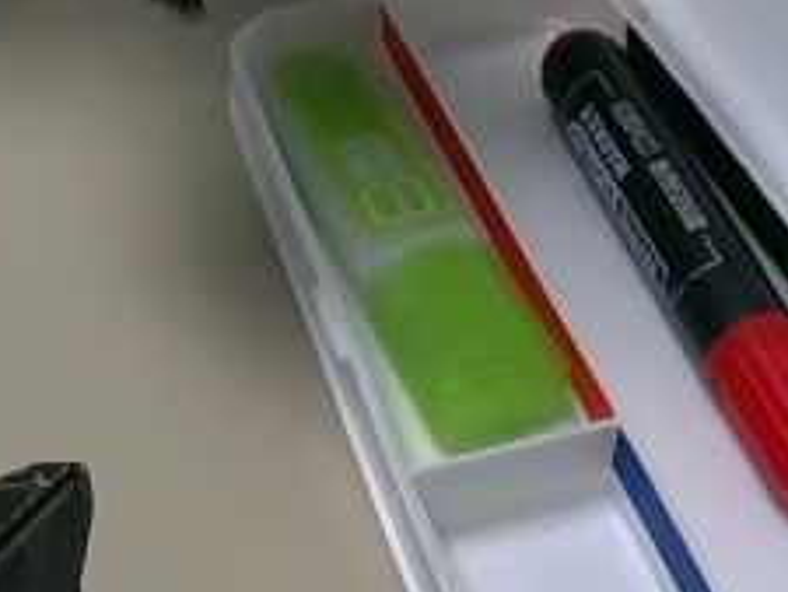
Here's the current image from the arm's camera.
<question>Would a ruler show the lime-green highlighter at pixel (467,348) as wider than 40 mm?</question>
<answer>no</answer>
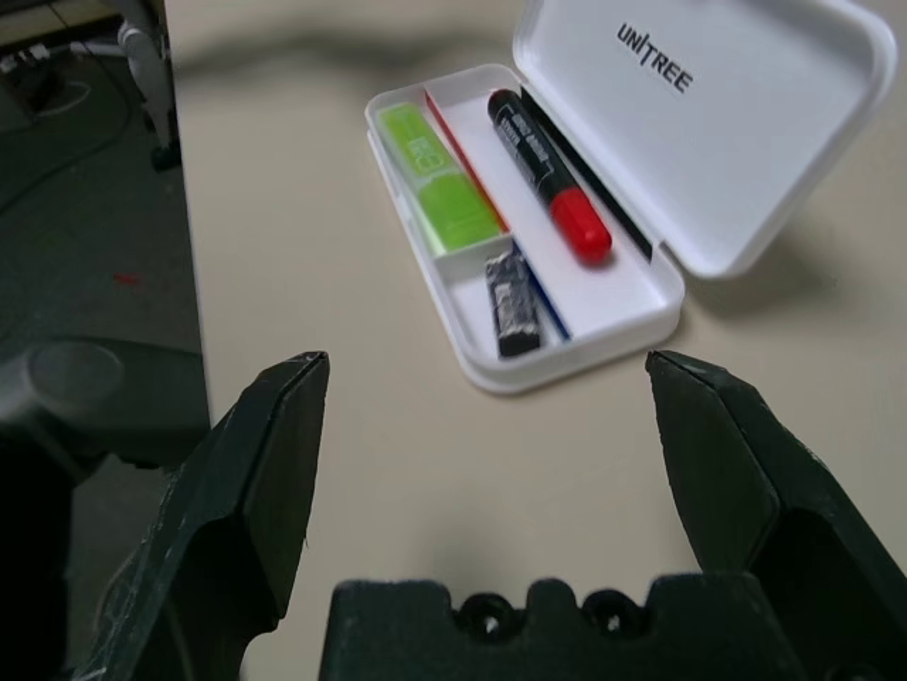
<question>Would a ruler show the marker at pixel (543,169) as wider than 30 mm?</question>
<answer>no</answer>
